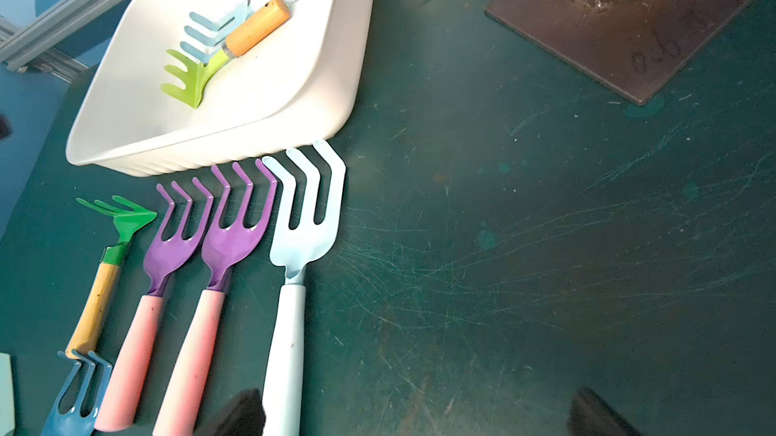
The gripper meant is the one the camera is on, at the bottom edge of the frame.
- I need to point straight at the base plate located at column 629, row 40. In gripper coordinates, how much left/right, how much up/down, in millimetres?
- 142 mm to the right, 87 mm up.
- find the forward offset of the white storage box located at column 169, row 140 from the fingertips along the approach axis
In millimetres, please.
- 231 mm.
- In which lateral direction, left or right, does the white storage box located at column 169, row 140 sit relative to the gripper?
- Left.
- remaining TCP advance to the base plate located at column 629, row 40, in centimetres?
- 18.7 cm.
